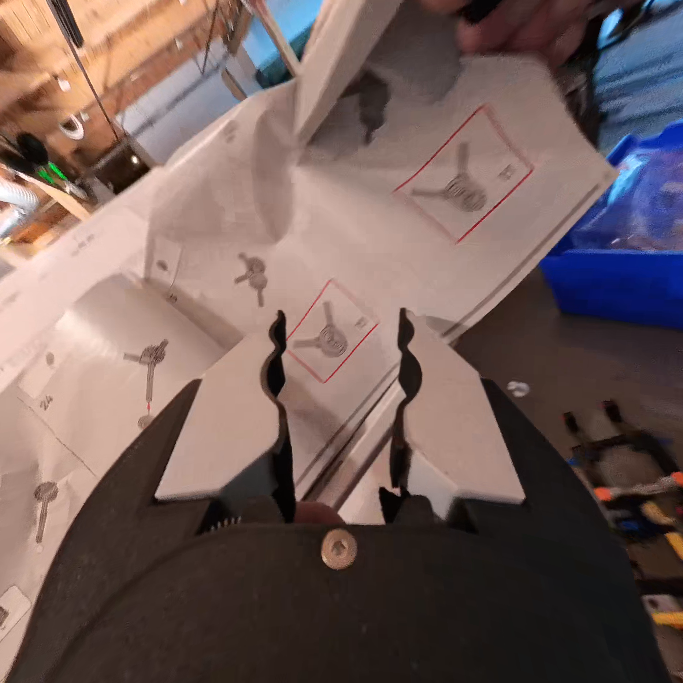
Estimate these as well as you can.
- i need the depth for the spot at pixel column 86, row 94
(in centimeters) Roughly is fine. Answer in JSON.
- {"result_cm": 448}
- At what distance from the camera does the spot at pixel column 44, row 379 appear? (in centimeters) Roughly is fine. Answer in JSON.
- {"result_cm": 19}
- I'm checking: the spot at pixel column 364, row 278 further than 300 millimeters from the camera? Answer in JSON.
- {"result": false}
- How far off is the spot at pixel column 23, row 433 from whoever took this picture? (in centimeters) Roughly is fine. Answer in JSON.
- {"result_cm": 18}
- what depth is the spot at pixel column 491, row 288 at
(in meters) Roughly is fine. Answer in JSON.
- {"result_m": 0.16}
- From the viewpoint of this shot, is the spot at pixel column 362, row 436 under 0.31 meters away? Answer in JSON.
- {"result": true}
